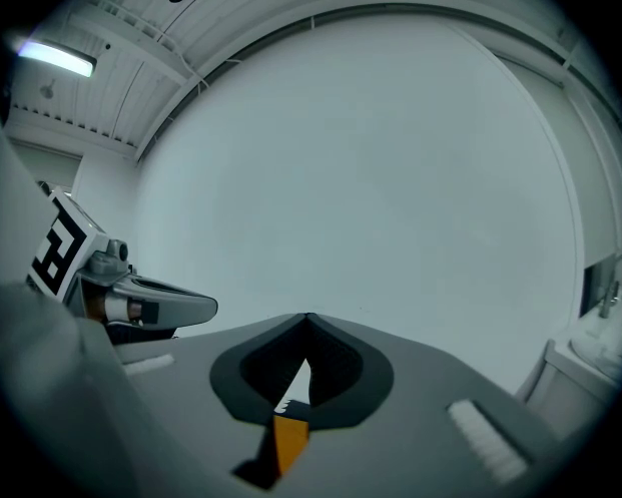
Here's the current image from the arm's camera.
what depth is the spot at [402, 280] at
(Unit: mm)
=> It's about 310 millimeters away.
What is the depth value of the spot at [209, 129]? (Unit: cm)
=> It's about 63.9 centimeters away.
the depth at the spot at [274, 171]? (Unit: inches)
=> It's roughly 17.5 inches from the lens.
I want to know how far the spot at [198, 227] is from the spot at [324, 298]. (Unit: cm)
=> Looks like 63.1 centimeters.
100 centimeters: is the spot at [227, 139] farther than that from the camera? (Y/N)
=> N.
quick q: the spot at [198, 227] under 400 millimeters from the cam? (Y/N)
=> N.
